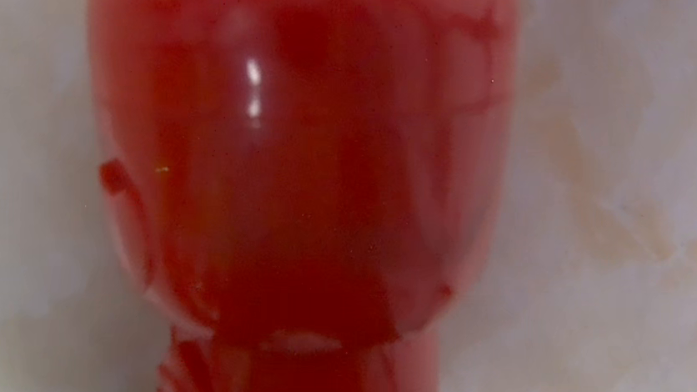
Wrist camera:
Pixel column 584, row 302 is 0.000 m above the floor.
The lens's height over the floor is 0.086 m.
